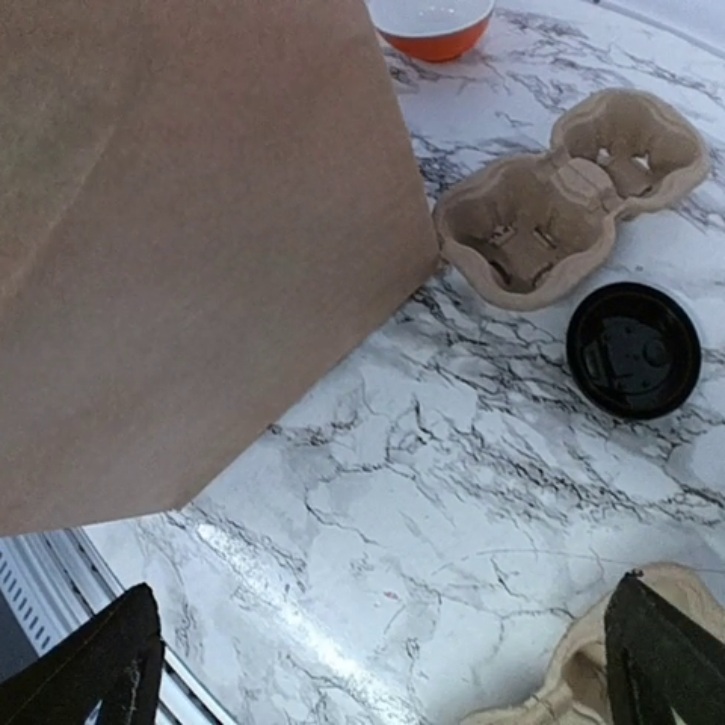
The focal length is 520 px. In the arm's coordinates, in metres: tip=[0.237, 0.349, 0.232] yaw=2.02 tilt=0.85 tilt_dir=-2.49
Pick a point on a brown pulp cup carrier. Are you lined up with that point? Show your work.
Brown pulp cup carrier: at (527, 225)
Where the gripper would land if it went straight down: (465, 574)
Gap right in the picture ~ 0.059 m
Gap up in the picture ~ 0.218 m
Picture right, in the arm's axes = (cos(yaw), sin(yaw)) = (cos(2.02), sin(2.02)) = (-0.434, 0.901)
Picture up, in the arm's axes = (-sin(yaw), cos(yaw)) = (-0.901, -0.434)
Move = gap right * picture right + gap up * picture up = 0.059 * (-0.434, 0.901) + 0.218 * (-0.901, -0.434) = (-0.222, -0.041) m
Target = tip + move = (0.237, 0.349) + (-0.222, -0.041) = (0.015, 0.308) m
Distance to move = sqrt((-0.222)**2 + (-0.041)**2) = 0.226 m
Lined up (within 0.02 m)? 0.226 >= 0.02, so no
